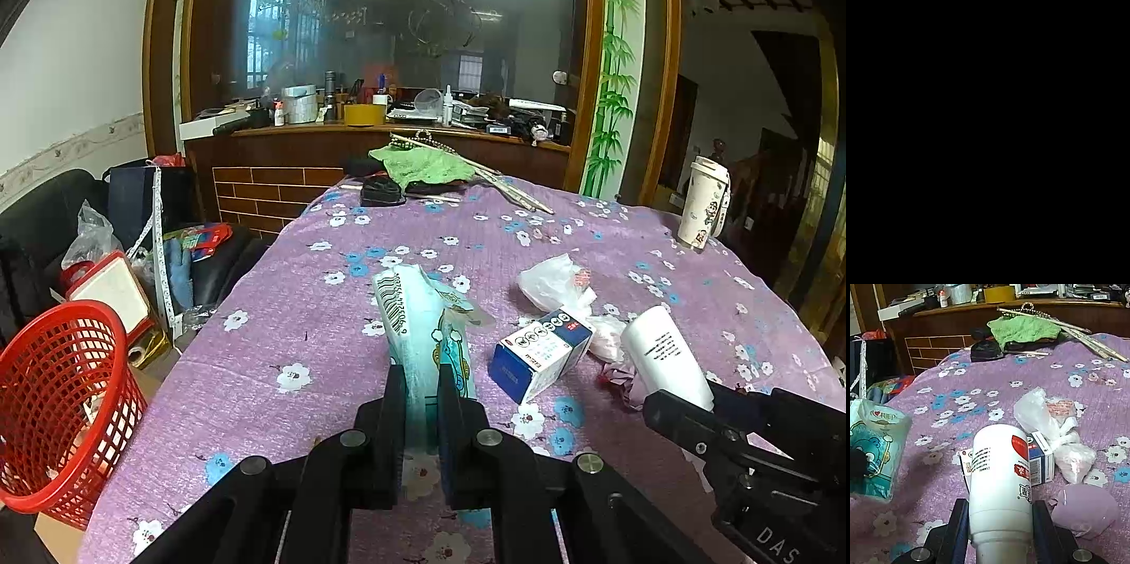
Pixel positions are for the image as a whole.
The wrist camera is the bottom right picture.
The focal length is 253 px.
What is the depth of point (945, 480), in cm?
24.3
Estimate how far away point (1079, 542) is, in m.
0.172
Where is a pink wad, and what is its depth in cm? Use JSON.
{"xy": [1086, 509], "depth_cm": 16.6}
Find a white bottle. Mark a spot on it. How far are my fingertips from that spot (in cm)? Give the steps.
Where the fingertips would meet: pixel (999, 510), depth ≈ 12.9 cm
White bottle: pixel (999, 482), depth ≈ 11.0 cm
Forward = object depth - fingertip depth = 11.0 - 12.9 = -1.9 cm
Right of the fingertips ≈ 0.0 cm
Down from the fingertips ≈ -1.8 cm
Total distance = √(forward² + right² + down²) = √((-1.9)² + 0.0² + (-1.8)²) = 2.6 cm
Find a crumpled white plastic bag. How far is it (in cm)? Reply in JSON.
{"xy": [1044, 416], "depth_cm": 22.8}
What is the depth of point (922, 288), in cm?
108.2
